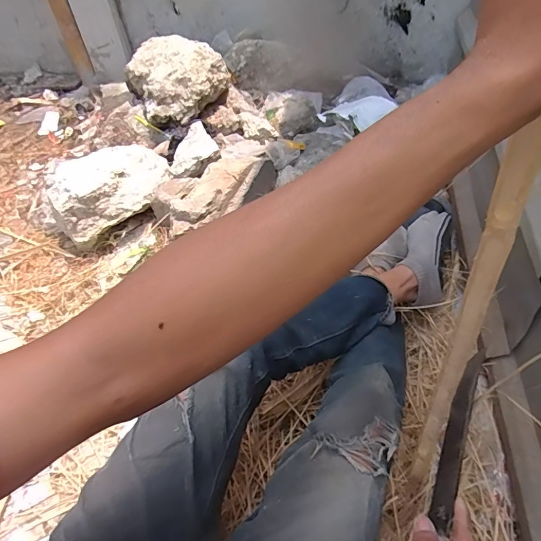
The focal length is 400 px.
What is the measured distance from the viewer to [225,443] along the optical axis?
20.51 inches

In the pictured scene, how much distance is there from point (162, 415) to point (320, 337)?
0.277 meters

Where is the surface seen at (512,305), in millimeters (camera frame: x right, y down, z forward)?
(465, 68, 762)

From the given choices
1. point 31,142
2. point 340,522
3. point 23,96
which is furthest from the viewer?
point 23,96

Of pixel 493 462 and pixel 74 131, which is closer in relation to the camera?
pixel 493 462

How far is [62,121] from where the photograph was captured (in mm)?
1622

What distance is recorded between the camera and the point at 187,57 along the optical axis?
132.8 cm

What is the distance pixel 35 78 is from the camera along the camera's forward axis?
1.802m

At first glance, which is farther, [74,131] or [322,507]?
[74,131]

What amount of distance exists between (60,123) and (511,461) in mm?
1828

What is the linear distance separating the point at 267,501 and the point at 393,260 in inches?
23.41

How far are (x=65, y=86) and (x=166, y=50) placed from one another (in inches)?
27.00

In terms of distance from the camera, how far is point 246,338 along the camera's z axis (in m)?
0.240

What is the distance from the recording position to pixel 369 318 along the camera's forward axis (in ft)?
2.431

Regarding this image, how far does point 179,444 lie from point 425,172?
440 mm

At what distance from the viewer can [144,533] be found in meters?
0.457

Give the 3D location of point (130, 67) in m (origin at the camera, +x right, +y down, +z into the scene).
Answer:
(-0.504, -0.732, 1.427)

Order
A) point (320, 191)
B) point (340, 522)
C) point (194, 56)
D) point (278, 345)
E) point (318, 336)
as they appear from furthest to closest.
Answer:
point (194, 56)
point (318, 336)
point (278, 345)
point (340, 522)
point (320, 191)

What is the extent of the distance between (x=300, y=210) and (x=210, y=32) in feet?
5.498

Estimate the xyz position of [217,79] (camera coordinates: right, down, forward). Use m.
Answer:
(-0.181, -0.651, 1.352)

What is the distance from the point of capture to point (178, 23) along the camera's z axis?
1.589 m

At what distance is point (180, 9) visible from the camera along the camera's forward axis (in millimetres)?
1554

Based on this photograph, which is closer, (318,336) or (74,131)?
(318,336)
